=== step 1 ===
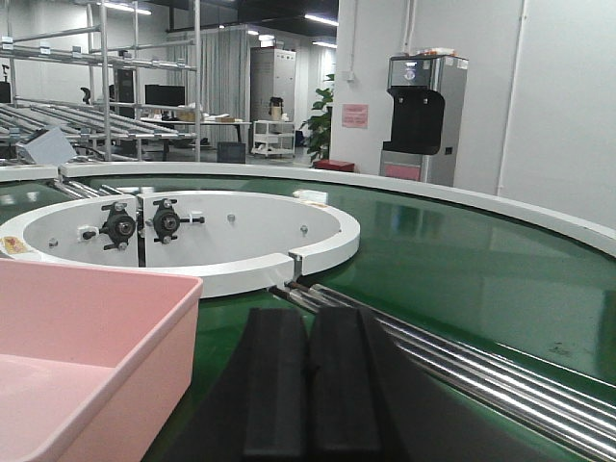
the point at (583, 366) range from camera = 51.8 cm.
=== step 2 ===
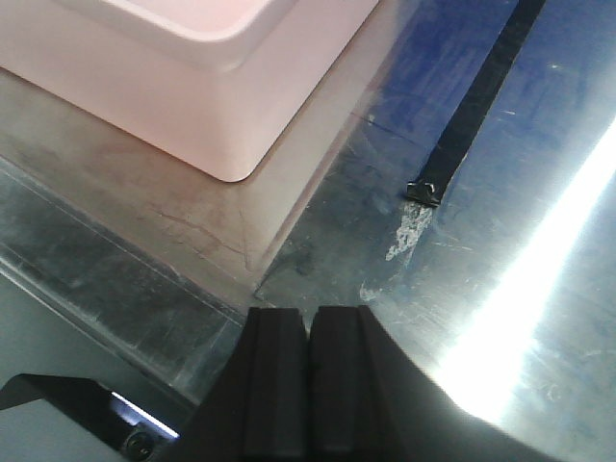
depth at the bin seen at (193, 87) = 18.8 cm.
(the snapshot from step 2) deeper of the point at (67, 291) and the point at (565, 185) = The point at (565, 185).
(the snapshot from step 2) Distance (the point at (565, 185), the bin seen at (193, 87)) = 19.0 cm.
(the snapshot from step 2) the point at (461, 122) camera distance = 26.5 cm.
